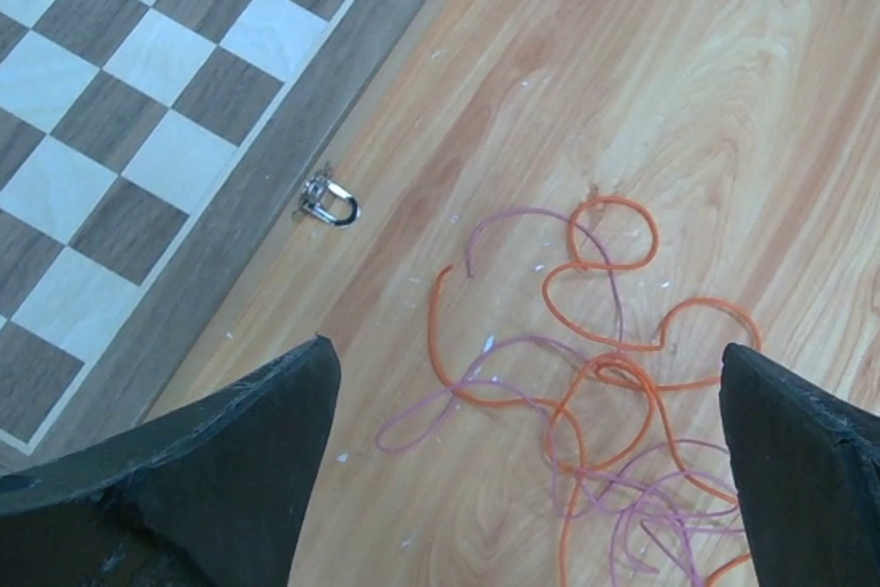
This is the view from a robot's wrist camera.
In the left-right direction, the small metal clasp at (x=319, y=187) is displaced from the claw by 3 inches to the left.
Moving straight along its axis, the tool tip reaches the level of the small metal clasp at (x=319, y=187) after 5 inches.
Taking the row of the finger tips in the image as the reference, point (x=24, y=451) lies below it.
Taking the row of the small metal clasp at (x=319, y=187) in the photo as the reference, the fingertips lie below it.
